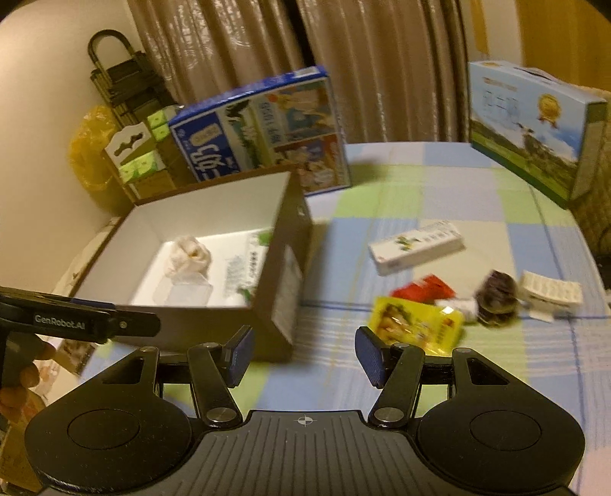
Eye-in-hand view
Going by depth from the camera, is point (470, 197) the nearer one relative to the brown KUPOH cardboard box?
brown KUPOH cardboard box not visible
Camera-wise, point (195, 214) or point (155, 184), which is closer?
point (195, 214)
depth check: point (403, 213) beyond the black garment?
black garment not found
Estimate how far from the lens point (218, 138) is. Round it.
44 centimetres
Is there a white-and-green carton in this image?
yes
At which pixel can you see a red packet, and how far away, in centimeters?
(424, 290), 31 centimetres
